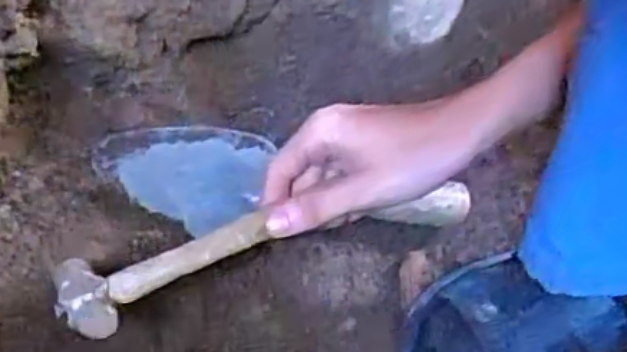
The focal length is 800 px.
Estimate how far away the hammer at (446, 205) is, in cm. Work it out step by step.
Opposite edges: (54, 307), (471, 199)
True span across the line of sight ≈ 25.8 cm
Span in pixels = √((471 − 54)² + (307 − 199)²) = 431 px
Depth = focal length × true span ÷ span in pixels = 800 × 25.8 ÷ 431 = 47.9 cm
